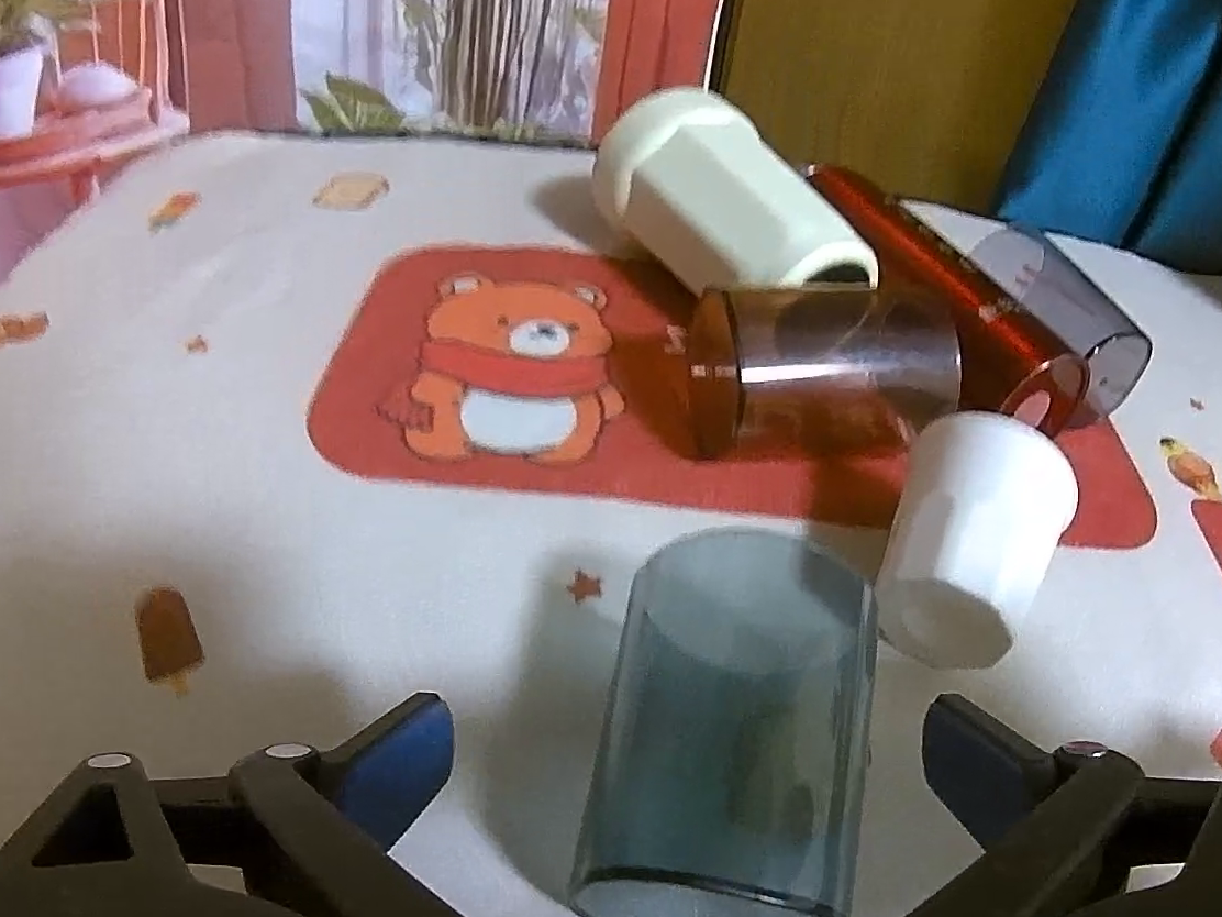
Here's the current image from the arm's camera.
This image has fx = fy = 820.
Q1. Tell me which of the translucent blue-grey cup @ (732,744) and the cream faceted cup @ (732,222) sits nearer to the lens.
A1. The translucent blue-grey cup is nearer.

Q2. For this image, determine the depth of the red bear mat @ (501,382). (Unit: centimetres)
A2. I'd say 33.3cm.

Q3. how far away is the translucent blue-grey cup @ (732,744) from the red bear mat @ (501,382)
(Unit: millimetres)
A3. That's roughly 214mm.

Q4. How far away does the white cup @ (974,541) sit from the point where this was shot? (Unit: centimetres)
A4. It's about 23.9cm away.

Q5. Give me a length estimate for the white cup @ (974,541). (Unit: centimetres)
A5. Estimated 8.7cm.

